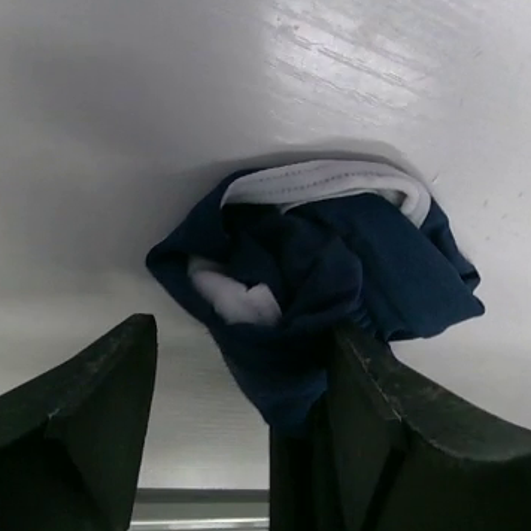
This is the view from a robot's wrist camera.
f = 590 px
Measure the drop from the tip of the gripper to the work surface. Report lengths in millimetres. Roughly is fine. 21
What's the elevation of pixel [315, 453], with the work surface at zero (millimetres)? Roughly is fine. 42
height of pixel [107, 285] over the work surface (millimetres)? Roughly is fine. 0
